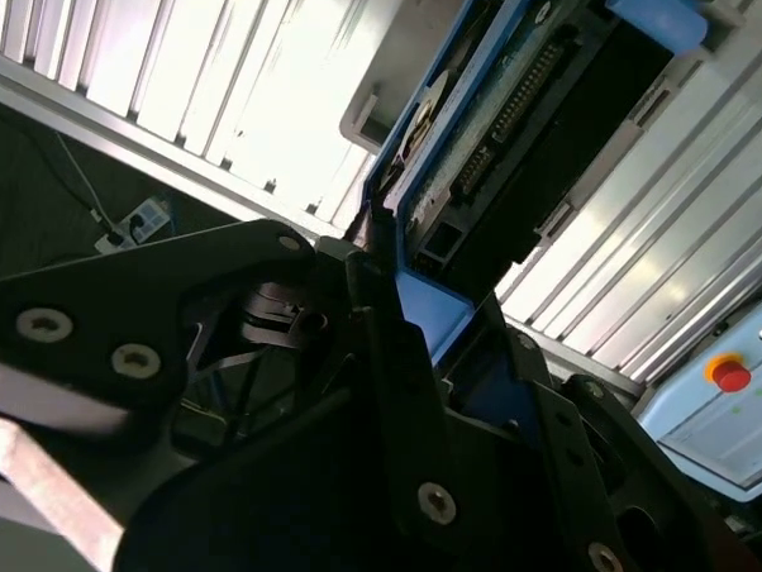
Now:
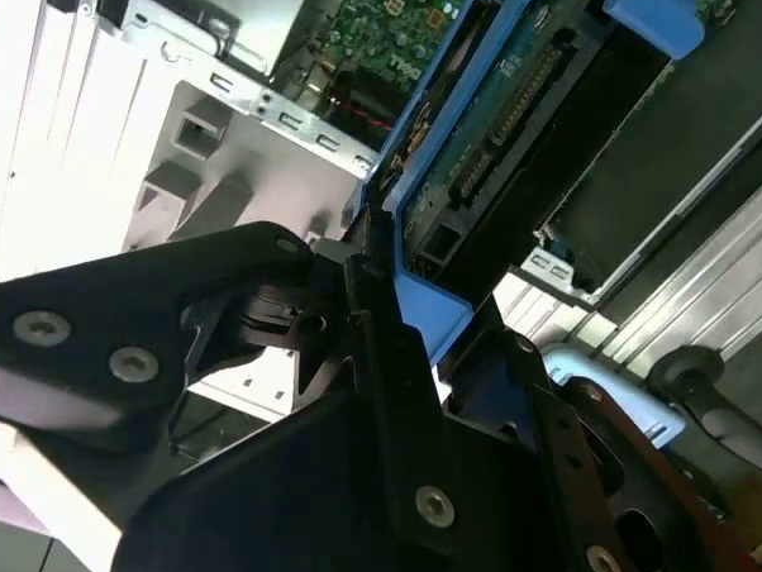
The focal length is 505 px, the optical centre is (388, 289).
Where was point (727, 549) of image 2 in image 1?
on the gripper
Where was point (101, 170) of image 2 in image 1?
out of view
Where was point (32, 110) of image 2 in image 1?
out of view
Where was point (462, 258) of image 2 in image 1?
moved
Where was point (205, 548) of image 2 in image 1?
on the gripper
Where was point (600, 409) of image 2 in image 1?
on the gripper
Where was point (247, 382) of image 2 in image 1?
hidden
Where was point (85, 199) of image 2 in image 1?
[323, 18]
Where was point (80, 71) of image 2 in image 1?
out of view
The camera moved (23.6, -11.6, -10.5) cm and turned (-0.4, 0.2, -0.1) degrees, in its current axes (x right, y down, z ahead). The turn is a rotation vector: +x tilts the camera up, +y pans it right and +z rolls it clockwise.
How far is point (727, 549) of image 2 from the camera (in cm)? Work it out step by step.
Same point in image 1: it moves with the camera, so can't triangulate
Depth by eye ≈ 8.6 cm
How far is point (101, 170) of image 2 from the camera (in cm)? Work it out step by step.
Same point in image 1: out of view, so can't triangulate
Depth by eye ≈ 45.2 cm
